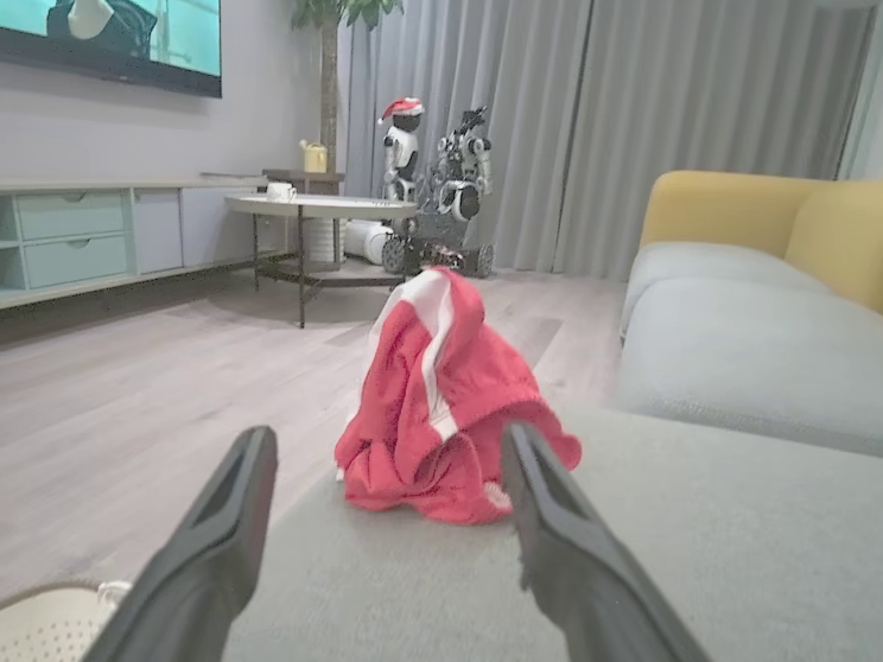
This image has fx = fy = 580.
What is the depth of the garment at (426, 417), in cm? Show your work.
Real span ≈ 15.9 cm
Edges: (342, 475), (519, 355)
Apparent span = √((519 − 342)² + (475 − 355)²) = 214 px
Depth = focal length × real span / apparent span = 580 × 15.9 / 214 = 43.1 cm
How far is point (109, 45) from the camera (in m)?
2.186
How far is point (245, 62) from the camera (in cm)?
298.4
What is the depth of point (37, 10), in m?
1.902
